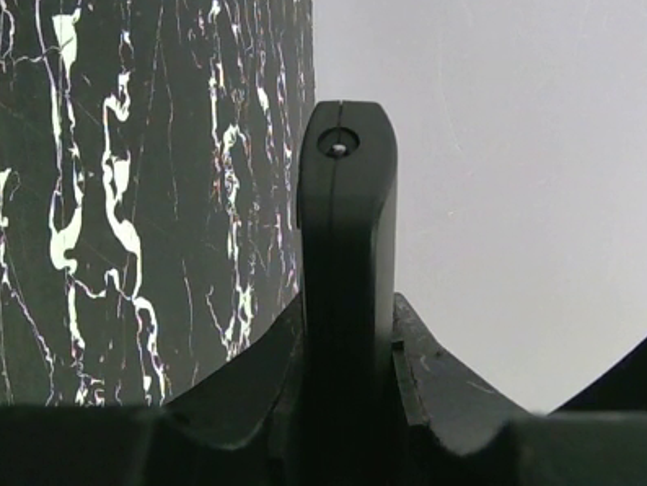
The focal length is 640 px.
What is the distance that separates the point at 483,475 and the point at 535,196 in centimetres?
68.8

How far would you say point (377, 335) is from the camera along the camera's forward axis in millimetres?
88

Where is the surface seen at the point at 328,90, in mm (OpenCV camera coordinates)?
(6, -170, 704)

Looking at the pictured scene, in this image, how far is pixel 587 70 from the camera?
0.652 meters

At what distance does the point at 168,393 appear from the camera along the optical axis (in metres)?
0.325

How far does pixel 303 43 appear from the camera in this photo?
59.6cm

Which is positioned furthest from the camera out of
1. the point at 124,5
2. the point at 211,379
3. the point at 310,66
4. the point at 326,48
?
the point at 326,48

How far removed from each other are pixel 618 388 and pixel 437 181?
557 millimetres

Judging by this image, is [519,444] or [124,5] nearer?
[519,444]

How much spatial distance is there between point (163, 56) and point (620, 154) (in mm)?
530

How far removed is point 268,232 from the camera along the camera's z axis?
0.489 m

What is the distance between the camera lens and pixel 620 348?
2.320 feet

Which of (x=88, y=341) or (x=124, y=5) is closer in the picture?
(x=88, y=341)

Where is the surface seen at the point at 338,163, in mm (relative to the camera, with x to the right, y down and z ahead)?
(2, -10, 82)

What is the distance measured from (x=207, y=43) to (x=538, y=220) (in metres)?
0.458

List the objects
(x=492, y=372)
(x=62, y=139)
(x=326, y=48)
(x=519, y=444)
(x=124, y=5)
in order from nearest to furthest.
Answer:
1. (x=519, y=444)
2. (x=62, y=139)
3. (x=124, y=5)
4. (x=326, y=48)
5. (x=492, y=372)

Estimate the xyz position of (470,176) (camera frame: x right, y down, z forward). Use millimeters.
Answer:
(164, -74, 699)

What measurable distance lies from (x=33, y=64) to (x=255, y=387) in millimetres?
176

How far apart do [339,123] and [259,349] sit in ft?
0.134

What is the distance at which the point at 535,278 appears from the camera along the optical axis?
711mm

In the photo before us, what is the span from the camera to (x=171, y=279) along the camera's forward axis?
326mm

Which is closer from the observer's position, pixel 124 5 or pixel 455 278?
pixel 124 5

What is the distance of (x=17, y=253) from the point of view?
21.2 centimetres
